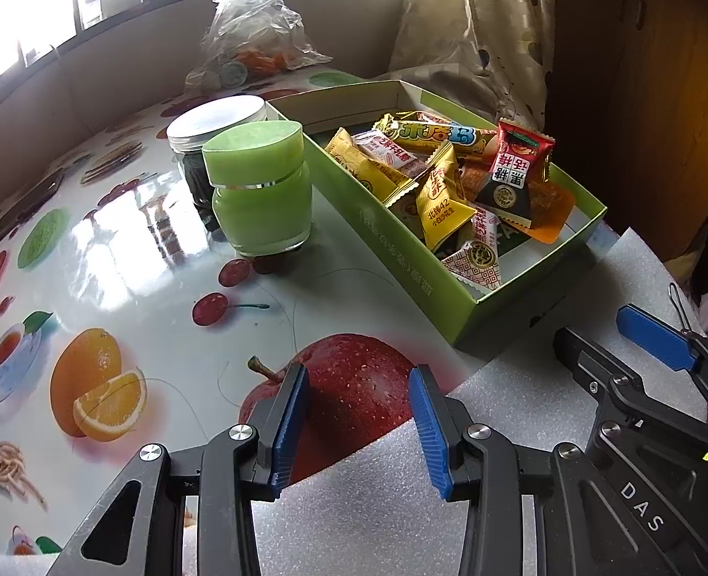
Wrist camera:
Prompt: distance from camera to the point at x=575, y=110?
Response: 562 mm

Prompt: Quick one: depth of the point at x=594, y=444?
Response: 65 mm

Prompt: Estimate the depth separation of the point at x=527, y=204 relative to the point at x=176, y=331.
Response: 21 mm

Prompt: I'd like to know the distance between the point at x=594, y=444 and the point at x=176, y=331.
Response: 183 mm

